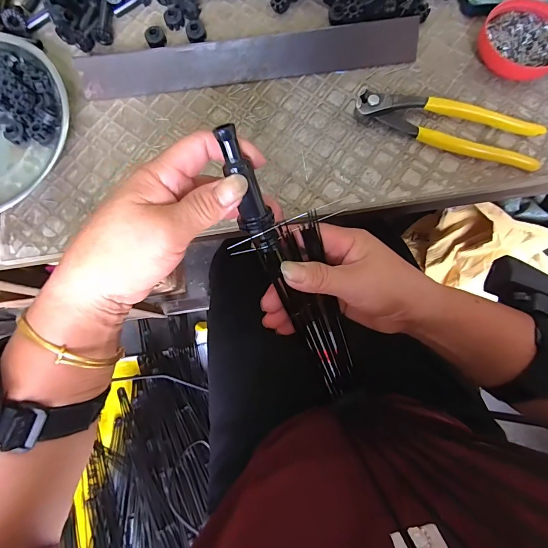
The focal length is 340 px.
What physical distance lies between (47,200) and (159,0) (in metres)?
0.235

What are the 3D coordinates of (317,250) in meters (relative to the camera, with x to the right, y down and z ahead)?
(0.033, -0.018, 0.250)

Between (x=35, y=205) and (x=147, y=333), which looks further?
(x=147, y=333)

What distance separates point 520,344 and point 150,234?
259mm

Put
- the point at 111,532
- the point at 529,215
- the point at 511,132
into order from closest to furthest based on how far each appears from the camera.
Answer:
1. the point at 511,132
2. the point at 529,215
3. the point at 111,532

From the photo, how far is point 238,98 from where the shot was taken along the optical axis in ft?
1.071

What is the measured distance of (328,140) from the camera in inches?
12.30

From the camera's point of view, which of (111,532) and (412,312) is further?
(111,532)

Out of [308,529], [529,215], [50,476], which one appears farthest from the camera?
[529,215]

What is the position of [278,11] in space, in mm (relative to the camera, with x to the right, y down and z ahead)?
(5, -270, 343)

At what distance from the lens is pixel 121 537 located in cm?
93.0

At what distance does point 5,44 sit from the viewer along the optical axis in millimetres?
327

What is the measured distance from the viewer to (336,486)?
0.687 feet

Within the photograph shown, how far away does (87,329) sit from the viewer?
0.202 meters

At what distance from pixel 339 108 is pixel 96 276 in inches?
10.28

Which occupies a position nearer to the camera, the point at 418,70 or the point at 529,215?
the point at 418,70

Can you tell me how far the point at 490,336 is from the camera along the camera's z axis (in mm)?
243

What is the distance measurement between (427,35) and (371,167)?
0.160m

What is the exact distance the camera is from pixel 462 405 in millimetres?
382

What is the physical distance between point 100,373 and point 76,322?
4.6 centimetres

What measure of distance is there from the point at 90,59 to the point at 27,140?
0.095 metres

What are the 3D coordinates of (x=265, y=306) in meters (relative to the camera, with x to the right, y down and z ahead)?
(-0.006, 0.024, 0.261)

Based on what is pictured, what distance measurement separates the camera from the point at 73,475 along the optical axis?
23.9cm
